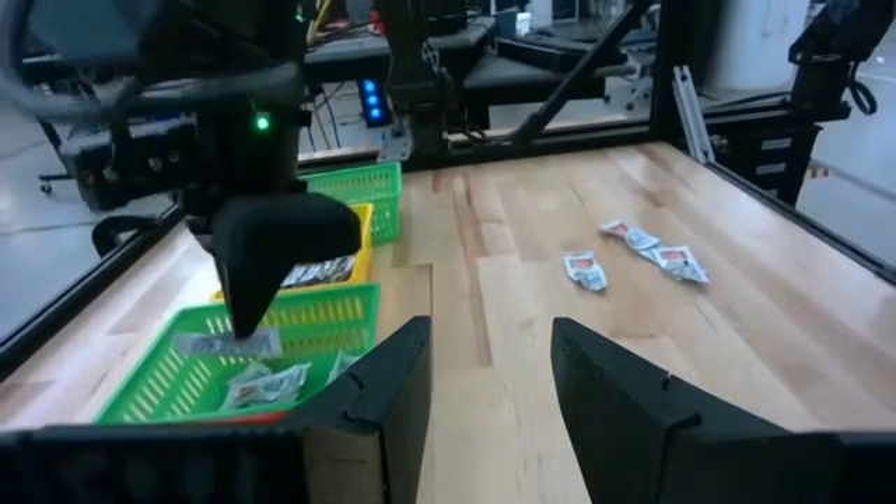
Robot, how far forward along the approach axis is the thin white packet at (585, 273) from your fingertips? Answer in a sentence.
Answer:
The thin white packet at (585, 273) lies ahead of the gripper tips, along the gripper axis, by 28.6 centimeters.
Left or right: which way must the jaws travel to line up with the thin white packet at (585, 273)? Answer in a sentence.
Answer:
To grasp the thin white packet at (585, 273), the jaws have to slide right.
